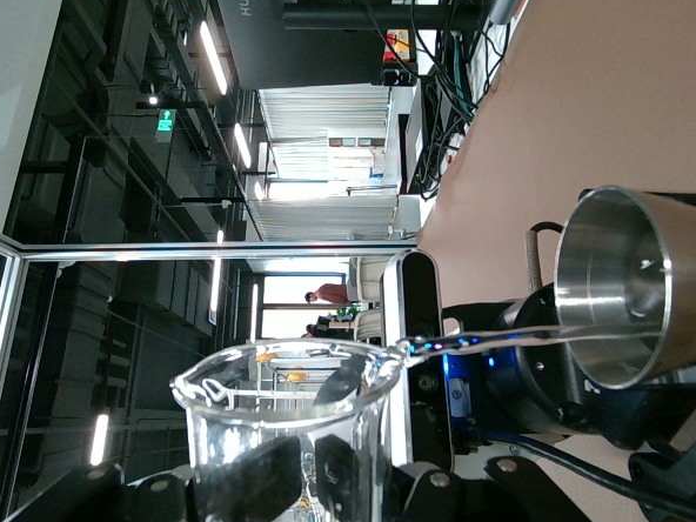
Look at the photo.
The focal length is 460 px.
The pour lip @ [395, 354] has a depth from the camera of 117 millimeters.
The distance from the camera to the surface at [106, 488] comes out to 97 millimeters.
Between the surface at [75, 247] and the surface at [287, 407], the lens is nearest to the surface at [287, 407].
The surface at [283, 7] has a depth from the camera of 777 millimeters.
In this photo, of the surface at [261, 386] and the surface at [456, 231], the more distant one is the surface at [456, 231].
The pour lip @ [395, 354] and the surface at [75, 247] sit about 1390 millimeters from each other.
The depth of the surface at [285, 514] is 93 millimeters.
